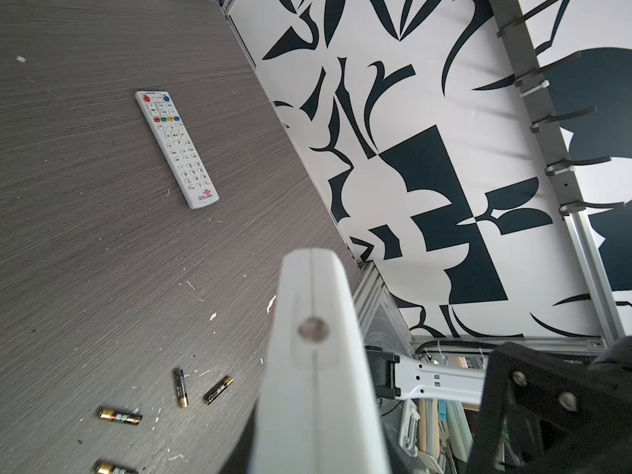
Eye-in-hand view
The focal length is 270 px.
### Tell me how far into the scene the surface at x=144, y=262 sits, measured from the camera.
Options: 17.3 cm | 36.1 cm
36.1 cm

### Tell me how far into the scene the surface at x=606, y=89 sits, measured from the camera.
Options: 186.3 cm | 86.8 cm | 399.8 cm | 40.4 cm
40.4 cm

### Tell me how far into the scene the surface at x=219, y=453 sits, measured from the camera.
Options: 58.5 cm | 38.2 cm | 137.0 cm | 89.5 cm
38.2 cm

